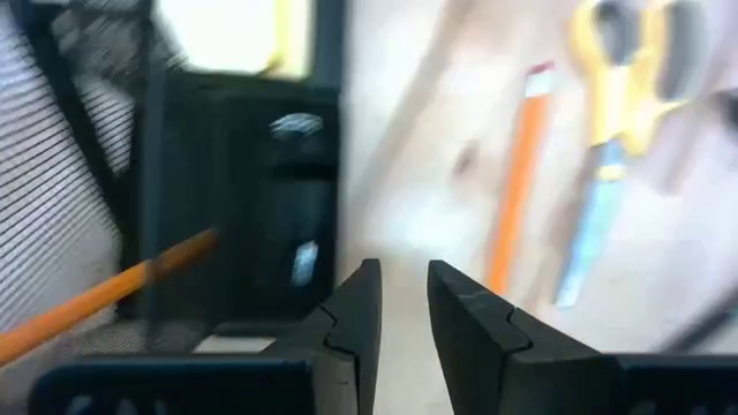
What distance along the pointing axis separates the jaws from the scissors in millimeters?
About 136mm.
Which horizontal and vertical shift centers the end effector on the scissors in millimeters?
Right: 143mm, up: 71mm.
Is the orange pencil leftwards compared to the claw? Reply YES or NO.
NO.
How far does the TCP still need to travel forward to reach the level of the orange pencil in millimeters?
About 123mm.
To point directly at the orange pencil, which way does the arm need to shift in the wrist camera view, upward or downward?
Up.
